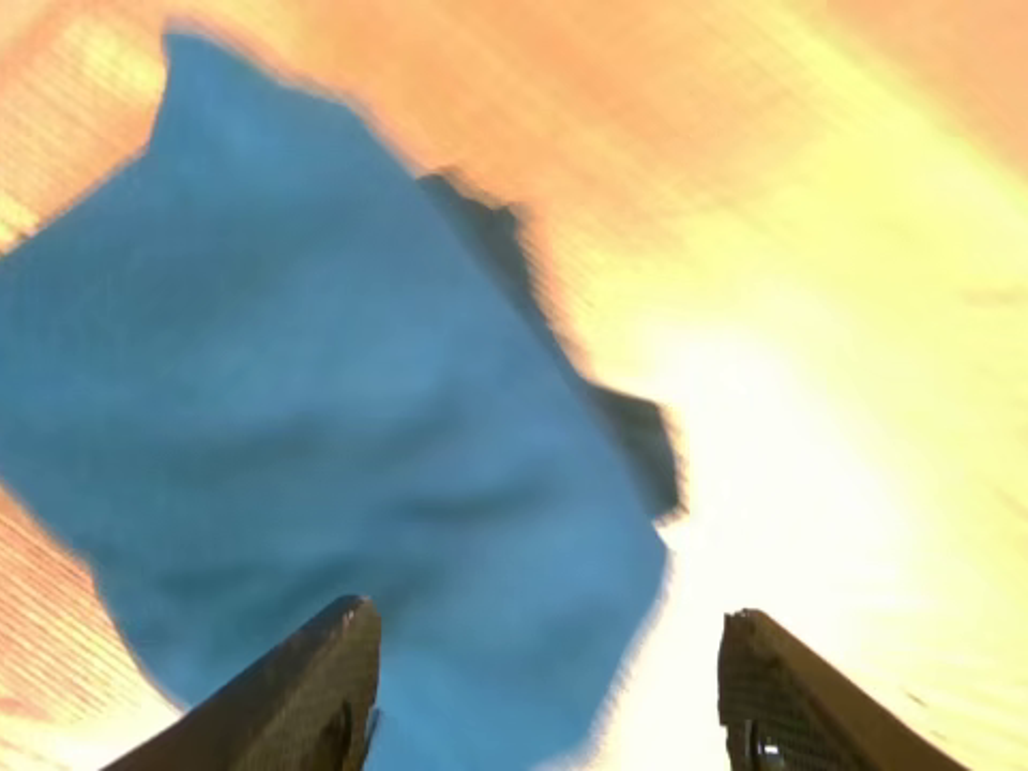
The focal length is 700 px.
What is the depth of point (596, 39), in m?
0.40
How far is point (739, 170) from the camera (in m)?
0.41
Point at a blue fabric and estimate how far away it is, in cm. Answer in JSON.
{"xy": [245, 375], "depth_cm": 32.7}
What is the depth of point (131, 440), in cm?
31.6
